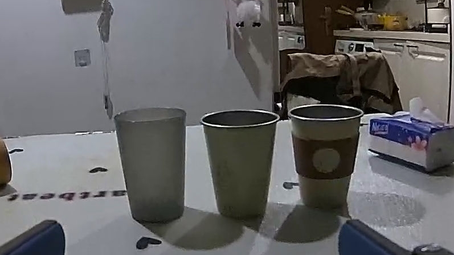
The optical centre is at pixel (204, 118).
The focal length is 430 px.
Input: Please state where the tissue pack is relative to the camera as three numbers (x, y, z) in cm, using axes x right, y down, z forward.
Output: [29.2, 3.6, 50.3]
